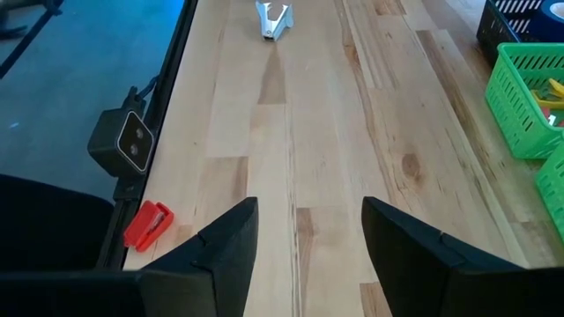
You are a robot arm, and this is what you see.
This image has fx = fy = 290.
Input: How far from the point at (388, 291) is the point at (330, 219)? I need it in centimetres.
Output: approx. 15.8 cm
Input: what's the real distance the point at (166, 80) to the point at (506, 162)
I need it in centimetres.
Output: approx. 38.1 cm
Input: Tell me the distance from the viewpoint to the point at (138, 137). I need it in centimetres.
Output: approx. 25.5 cm
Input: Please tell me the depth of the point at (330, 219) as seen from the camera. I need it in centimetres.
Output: approx. 24.3 cm
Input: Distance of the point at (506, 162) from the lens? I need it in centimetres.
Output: approx. 27.0 cm
